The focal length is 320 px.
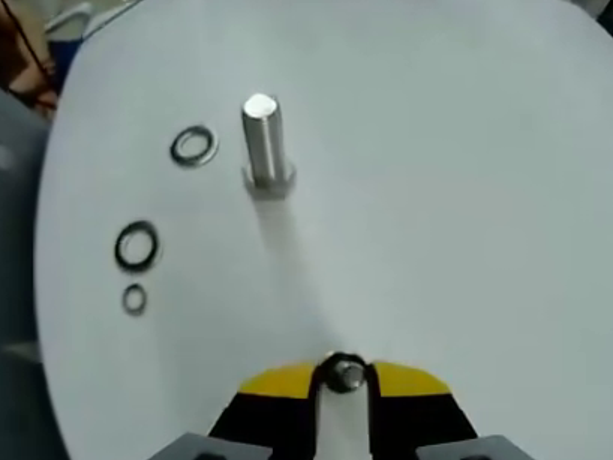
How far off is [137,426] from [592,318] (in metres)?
0.318

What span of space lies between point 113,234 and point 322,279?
0.142 meters

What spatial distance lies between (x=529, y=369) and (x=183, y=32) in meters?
0.431

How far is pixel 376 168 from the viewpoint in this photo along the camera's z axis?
207 millimetres

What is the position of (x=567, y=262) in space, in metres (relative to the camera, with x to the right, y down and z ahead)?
(0.195, 0.026, 0.180)

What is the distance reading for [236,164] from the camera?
0.207 meters

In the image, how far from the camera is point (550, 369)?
0.149 m

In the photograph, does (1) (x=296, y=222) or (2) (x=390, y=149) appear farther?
(2) (x=390, y=149)

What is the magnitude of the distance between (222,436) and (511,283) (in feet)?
0.622

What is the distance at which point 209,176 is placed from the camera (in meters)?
0.203

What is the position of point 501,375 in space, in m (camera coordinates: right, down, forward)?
(0.115, 0.089, 0.151)

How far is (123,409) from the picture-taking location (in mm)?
142

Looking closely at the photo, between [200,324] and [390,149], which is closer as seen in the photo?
[200,324]

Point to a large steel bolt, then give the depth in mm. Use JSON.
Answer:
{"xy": [266, 143], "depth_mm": 155}

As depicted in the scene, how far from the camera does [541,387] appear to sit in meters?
0.145

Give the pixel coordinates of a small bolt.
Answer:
(346, 373)

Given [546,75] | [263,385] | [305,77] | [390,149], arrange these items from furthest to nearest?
[546,75]
[305,77]
[390,149]
[263,385]

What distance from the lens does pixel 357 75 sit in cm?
24.7

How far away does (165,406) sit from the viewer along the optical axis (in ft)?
0.475
